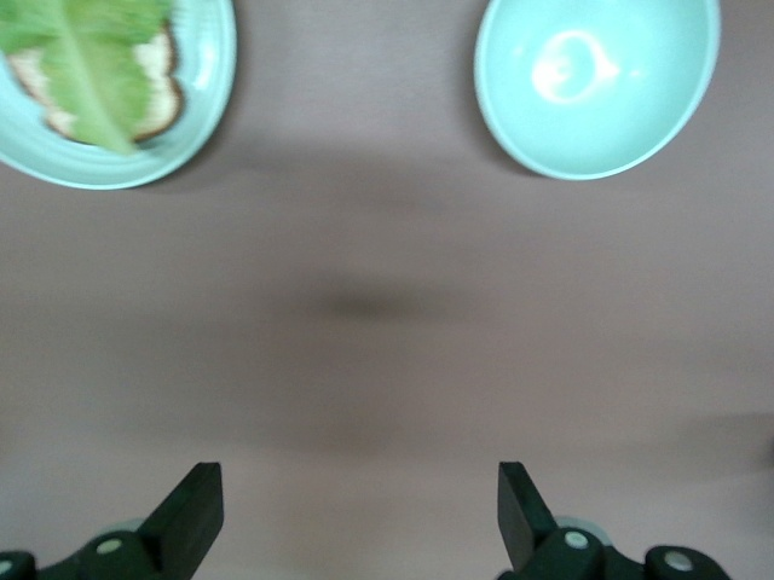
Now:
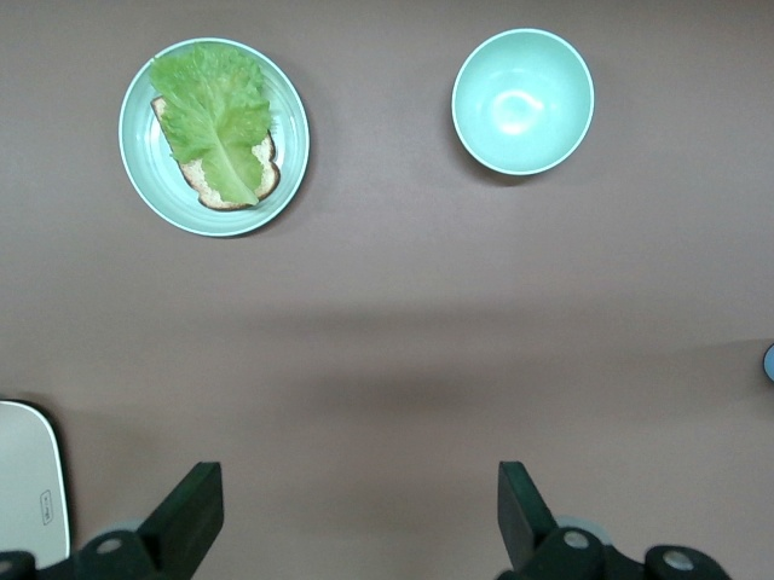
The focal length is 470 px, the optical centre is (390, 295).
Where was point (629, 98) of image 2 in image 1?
[744, 72]
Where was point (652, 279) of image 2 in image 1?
[684, 328]
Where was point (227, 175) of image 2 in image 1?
[82, 97]
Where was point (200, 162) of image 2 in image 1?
[38, 57]
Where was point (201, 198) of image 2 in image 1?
[47, 118]
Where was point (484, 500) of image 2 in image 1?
[418, 536]
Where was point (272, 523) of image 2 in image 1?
hidden
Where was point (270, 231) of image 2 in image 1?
[166, 186]
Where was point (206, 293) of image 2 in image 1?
[67, 259]
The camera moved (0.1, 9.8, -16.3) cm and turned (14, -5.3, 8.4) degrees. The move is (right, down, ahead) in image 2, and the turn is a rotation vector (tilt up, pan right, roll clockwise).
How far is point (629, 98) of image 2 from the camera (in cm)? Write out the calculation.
Match in image 1: (744, 72)
Lens distortion: small
Corrected for the turn = (744, 72) rotated by (-14, 5.3, -8.4) degrees = (750, 140)
Disparity in x = 750 − 629 = 121 px
Pixels from centre = 750 − 390 = 360 px
Depth = (focal length × move right − pixels from centre × move ahead) ÷ disparity = (470 × 0.1 − 360 × (-16.3)) ÷ 121 = (47 − (-5868)) ÷ 121 = 5915 ÷ 121 = 48.9 cm
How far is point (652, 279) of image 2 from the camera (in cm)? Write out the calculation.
Match in image 1: (684, 328)
Lens distortion: small
Corrected for the turn = (684, 328) rotated by (-14, 5.3, -8.4) degrees = (772, 401)
Disparity in y = 401 − 279 = 122 px
Pixels from centre = 401 − 295 = 106 px
Depth = (focal length × move down − pixels from centre × move ahead) ÷ disparity = (470 × 9.8 − 106 × (-16.3)) ÷ 122 = (4606 − (-1727.8)) ÷ 122 = 6333.8 ÷ 122 = 51.9 cm
